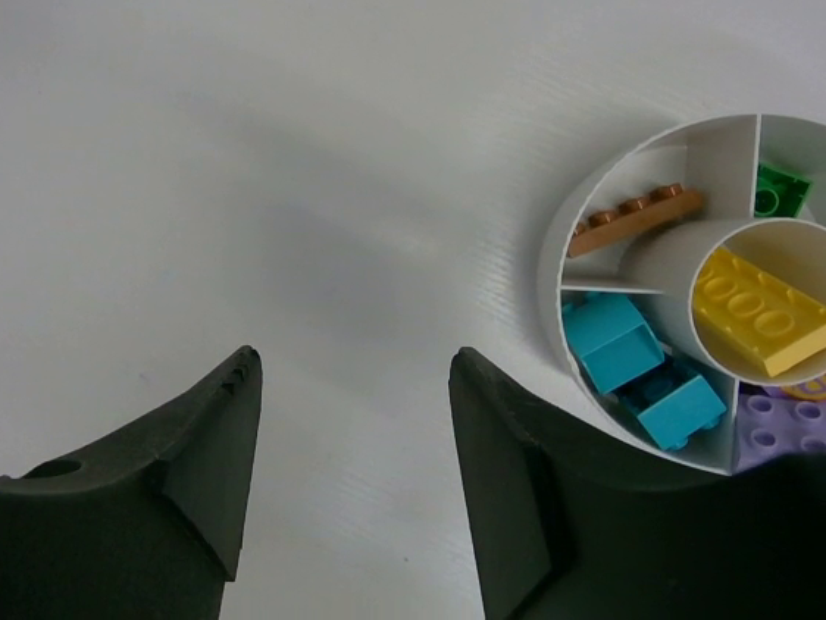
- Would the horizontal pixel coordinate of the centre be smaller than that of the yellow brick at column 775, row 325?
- yes
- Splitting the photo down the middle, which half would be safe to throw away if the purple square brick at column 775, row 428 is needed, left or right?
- left
